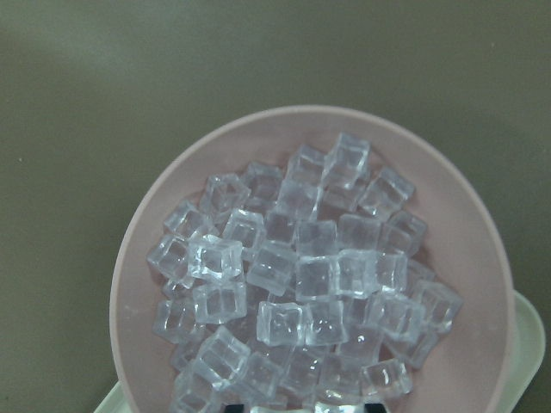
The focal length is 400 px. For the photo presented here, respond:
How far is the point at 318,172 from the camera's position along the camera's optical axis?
0.791 feet

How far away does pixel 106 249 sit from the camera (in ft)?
1.002

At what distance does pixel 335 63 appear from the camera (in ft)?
1.066

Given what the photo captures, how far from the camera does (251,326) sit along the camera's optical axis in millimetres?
233

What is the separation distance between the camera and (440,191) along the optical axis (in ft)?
0.723

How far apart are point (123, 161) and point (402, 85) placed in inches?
9.05

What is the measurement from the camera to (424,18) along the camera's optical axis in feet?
1.079

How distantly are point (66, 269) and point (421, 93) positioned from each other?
1.009ft

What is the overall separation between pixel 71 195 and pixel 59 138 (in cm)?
4.9

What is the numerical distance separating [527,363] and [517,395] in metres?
0.023

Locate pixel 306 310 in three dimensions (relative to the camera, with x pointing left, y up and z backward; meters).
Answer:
(-0.018, -0.059, -0.234)

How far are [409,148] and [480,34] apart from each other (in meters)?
0.183

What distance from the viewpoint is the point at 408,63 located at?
323mm

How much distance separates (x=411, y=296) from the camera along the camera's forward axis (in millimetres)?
241

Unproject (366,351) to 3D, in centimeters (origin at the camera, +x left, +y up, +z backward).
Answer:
(-5.4, -8.5, -23.8)

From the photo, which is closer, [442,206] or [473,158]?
[442,206]

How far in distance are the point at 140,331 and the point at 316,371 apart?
0.334 ft

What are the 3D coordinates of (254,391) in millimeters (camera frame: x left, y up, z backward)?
(12, -103, -225)

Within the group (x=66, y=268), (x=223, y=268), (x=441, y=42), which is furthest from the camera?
(x=441, y=42)

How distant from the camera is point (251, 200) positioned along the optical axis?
0.247 metres

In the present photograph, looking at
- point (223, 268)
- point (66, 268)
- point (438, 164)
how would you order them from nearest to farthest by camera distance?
point (438, 164) → point (223, 268) → point (66, 268)

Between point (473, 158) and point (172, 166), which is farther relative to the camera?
point (473, 158)

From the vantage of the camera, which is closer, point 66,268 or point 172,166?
point 172,166
